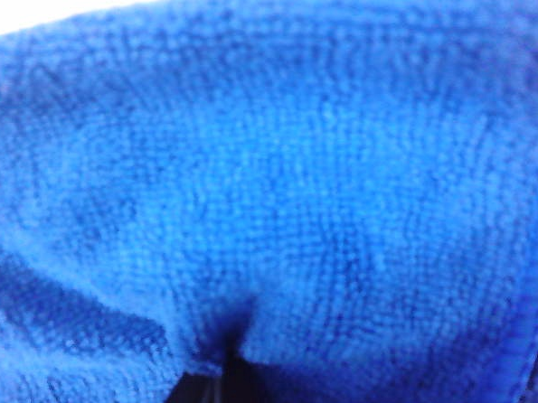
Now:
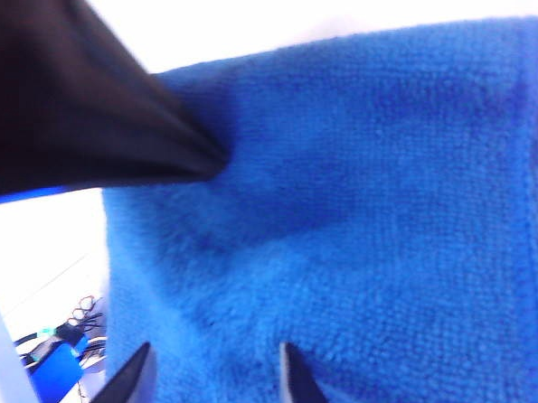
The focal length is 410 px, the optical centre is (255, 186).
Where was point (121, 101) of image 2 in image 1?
out of view
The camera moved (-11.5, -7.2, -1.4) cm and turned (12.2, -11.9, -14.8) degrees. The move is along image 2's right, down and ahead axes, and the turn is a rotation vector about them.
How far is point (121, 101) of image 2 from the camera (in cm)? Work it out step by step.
Match in image 1: out of view, so can't triangulate
Depth by eye ≈ 10.2 cm
